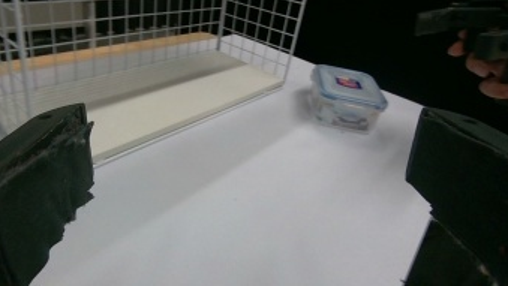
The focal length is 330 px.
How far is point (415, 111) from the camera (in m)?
0.54
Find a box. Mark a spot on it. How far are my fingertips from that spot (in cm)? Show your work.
Where the fingertips would meet: at (248, 125), depth ≈ 11.2 cm
Box: at (349, 102), depth ≈ 42.2 cm
Ahead = object depth - fingertip depth = 42.2 - 11.2 = 31.0 cm
Right of the fingertips ≈ 16.2 cm
Down from the fingertips ≈ -1.1 cm
Total distance = sqrt(ahead^2 + right^2 + down^2) = sqrt(31.0^2 + 16.2^2 + (-1.1)^2) = 35.0 cm
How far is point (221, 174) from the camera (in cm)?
33.0
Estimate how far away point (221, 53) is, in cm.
61.1
